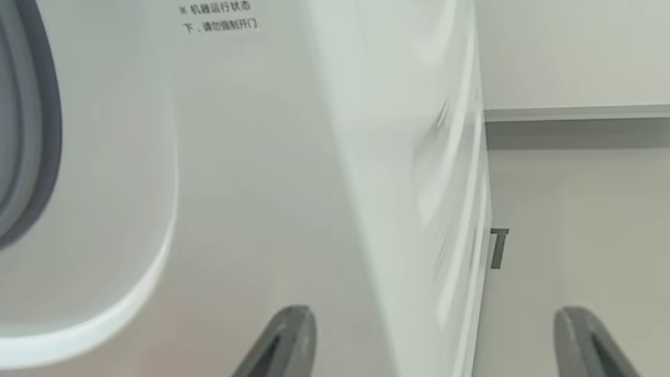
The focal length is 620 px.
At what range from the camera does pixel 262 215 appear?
26.9 centimetres

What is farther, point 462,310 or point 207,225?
point 462,310

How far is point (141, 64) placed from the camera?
25.8cm

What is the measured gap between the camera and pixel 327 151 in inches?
9.56

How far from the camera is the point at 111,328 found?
1.140 feet

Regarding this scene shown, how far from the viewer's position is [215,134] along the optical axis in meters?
0.25

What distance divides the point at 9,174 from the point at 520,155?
28.38 inches

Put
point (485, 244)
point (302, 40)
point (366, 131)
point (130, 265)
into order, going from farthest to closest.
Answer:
point (485, 244)
point (130, 265)
point (366, 131)
point (302, 40)

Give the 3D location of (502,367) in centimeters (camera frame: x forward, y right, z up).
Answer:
(57.3, 16.2, -17.5)

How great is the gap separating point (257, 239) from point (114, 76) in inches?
3.44

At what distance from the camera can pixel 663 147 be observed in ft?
2.74

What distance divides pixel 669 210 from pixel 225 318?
2.029 ft

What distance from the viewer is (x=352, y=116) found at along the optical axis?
0.806 ft

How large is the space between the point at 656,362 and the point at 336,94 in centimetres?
47.2

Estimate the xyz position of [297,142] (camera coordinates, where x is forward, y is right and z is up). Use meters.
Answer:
(0.244, -0.014, 0.017)

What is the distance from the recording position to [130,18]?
0.25 meters

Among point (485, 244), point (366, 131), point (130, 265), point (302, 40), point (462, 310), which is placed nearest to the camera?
point (302, 40)

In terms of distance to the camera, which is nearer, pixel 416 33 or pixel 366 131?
pixel 366 131

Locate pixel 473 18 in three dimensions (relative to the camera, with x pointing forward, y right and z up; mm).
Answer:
(585, 129, 157)

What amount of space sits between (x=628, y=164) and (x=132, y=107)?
72.7 cm

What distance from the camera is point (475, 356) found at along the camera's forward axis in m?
0.59

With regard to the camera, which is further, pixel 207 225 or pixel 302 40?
pixel 207 225

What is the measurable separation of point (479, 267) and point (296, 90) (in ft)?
1.48
